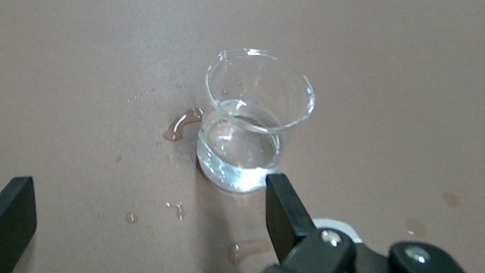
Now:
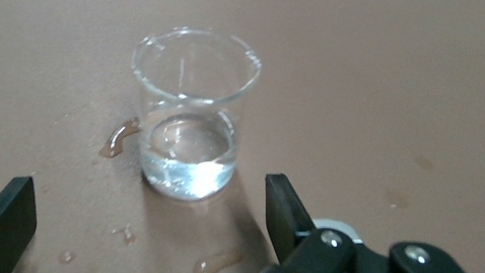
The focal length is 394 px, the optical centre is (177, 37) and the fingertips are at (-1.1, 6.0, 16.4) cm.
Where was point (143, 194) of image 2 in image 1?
[195, 178]
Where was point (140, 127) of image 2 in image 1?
[199, 118]
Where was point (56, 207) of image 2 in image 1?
[125, 176]
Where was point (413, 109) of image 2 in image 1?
[452, 142]
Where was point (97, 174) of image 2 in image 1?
[160, 153]
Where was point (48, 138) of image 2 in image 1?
[121, 114]
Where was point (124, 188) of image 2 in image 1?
[180, 170]
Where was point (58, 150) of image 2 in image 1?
[129, 127]
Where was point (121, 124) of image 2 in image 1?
[183, 112]
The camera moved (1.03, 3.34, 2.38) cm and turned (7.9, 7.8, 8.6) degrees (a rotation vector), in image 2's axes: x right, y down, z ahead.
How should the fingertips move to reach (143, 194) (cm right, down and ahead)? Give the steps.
Same point in image 1: (195, 178)
Lens distortion: small
With the camera's turn undone = (195, 178) rotated by (-7.9, -7.8, -8.6) degrees = (167, 242)
Parallax in y = 242 - 194 = 48 px
Pixels from centre = 242 - 37 = 205 px
Depth = (focal length · move down - pixels from centre · move ahead) / parallax = (394 · 3.34 - 205 · 2.38) / 48 = (1315.96 - 487.9) / 48 = 828.06 / 48 = 17.3 cm
Right of the camera = (x - centre x) · depth / focal length = (143 - 177) · 17.3 / 394 = -1.5 cm
Down from the camera = (y - centre y) · depth / focal length = (194 - 37) · 17.3 / 394 = 6.9 cm
From the fingertips = (right, down, depth) - fingertips = (-1.5, 6.9, 17.3) - (-1.1, 6.0, 16.4) = (-0.4, 0.9, 0.9) cm
Would the fingertips close on that exact spot? maybe
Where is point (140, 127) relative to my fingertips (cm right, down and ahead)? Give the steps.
Same point in image 1: (199, 118)
Lens distortion: small
With the camera's turn undone = (199, 118) rotated by (-7.9, -7.8, -8.6) degrees = (162, 176)
Parallax in y = 176 - 127 = 49 px
Pixels from centre = 176 - 37 = 139 px
Depth = (focal length · move down - pixels from centre · move ahead) / parallax = (394 · 3.34 - 139 · 2.38) / 49 = (1315.96 - 330.82) / 49 = 985.14 / 49 = 20.1 cm
Right of the camera = (x - centre x) · depth / focal length = (140 - 177) · 20.1 / 394 = -1.9 cm
Down from the camera = (y - centre y) · depth / focal length = (127 - 37) · 20.1 / 394 = 4.6 cm
From the fingertips = (right, down, depth) - fingertips = (-1.9, 4.6, 20.1) - (-1.1, 6.0, 16.4) = (-0.8, -1.4, 3.7) cm
Would the fingertips close on that exact spot? no
